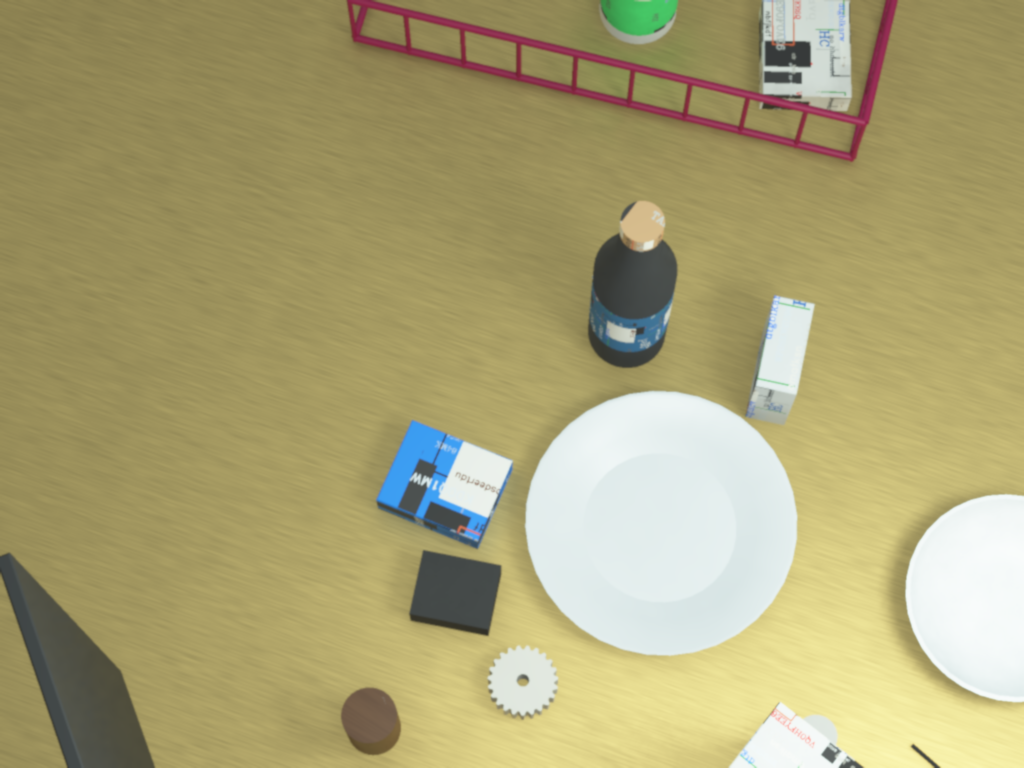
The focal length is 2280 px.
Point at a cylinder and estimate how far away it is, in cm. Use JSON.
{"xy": [371, 721], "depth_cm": 160.5}
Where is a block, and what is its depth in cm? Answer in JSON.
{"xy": [455, 593], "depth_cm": 166.7}
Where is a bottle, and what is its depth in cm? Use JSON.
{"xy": [632, 289], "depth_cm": 159.7}
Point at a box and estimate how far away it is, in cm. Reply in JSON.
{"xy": [805, 52], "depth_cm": 179.3}
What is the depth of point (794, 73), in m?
1.788
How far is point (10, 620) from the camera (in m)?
1.688
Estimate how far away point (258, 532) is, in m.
1.707
